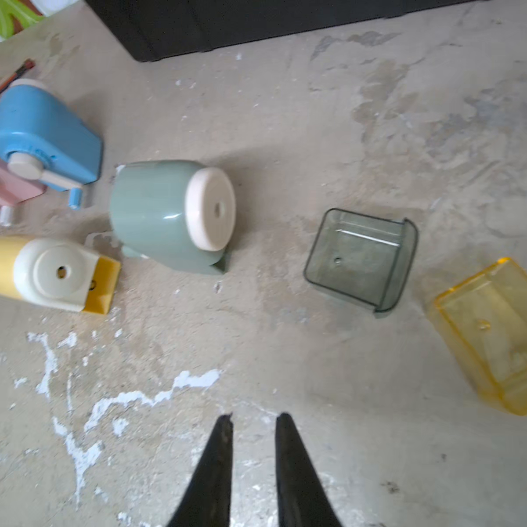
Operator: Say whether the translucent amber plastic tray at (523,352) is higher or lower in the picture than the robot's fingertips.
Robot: higher
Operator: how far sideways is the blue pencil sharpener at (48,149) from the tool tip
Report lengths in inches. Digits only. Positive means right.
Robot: -7.4
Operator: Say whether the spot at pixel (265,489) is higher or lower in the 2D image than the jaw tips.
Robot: lower
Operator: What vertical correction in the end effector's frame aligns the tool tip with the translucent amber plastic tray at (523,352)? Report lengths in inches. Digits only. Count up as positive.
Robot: -1.1
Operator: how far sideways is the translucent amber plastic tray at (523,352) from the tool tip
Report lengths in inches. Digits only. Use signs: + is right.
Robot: +5.9
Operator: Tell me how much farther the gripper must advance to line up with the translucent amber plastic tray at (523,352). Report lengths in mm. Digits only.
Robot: 65
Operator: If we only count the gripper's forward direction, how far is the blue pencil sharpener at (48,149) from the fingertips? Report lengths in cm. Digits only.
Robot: 22.2
